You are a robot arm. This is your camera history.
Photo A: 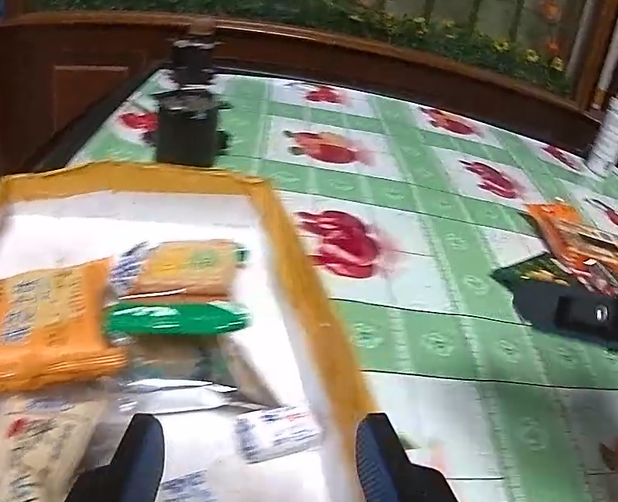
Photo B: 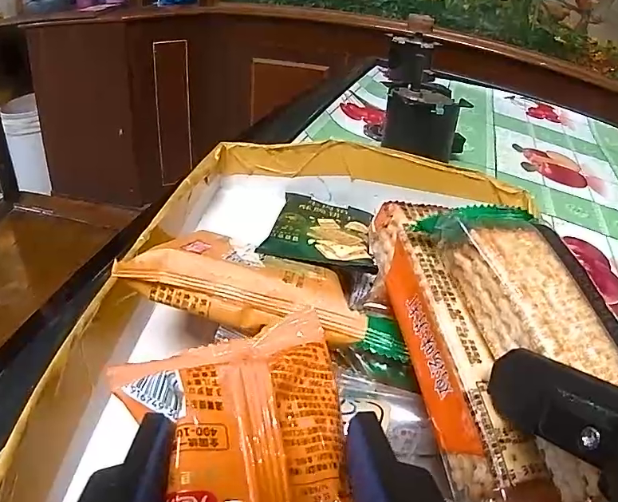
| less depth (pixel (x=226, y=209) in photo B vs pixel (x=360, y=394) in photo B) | Pixel (x=360, y=394) in photo B |
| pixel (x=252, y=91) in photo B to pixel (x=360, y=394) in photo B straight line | 136.7 centimeters |
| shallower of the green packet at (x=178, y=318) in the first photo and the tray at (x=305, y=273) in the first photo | The green packet |
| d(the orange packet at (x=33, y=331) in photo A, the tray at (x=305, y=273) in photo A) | 14.1 centimeters |
